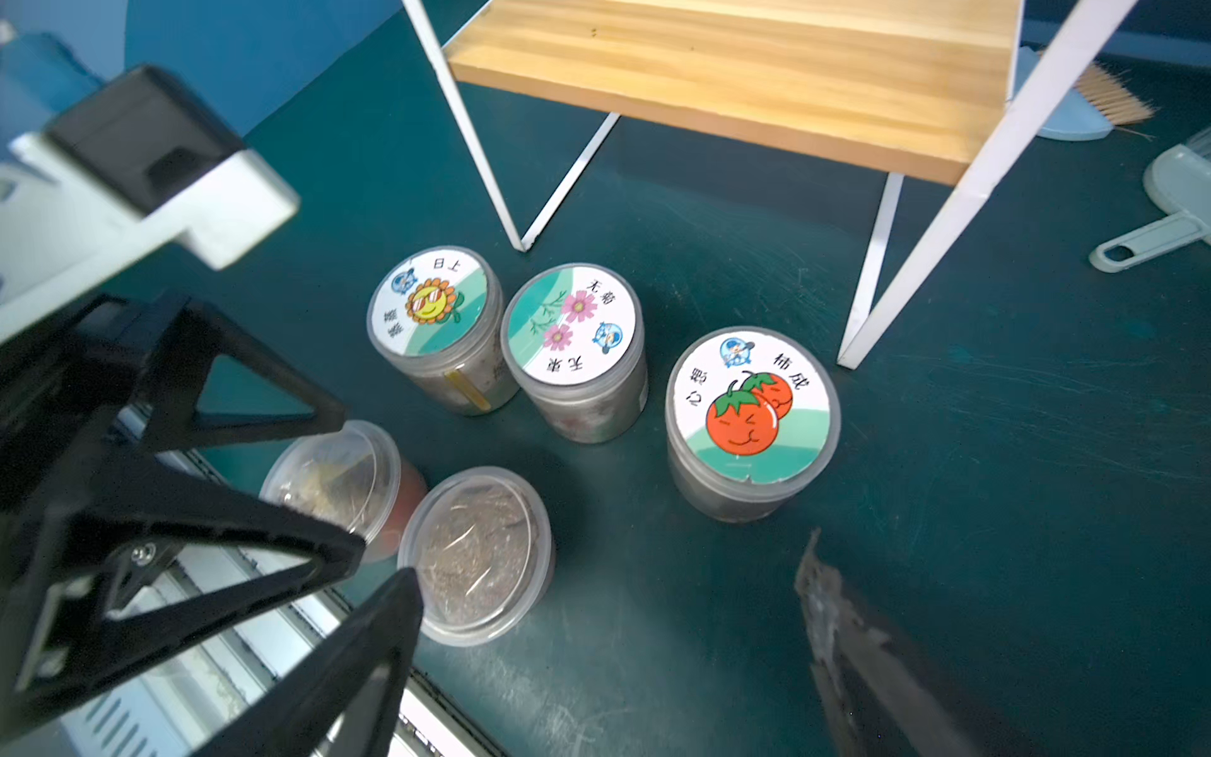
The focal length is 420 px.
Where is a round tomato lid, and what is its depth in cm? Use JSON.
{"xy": [754, 414], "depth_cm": 21.8}
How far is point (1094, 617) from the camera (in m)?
0.229
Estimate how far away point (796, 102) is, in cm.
20.3
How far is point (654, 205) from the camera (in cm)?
41.0
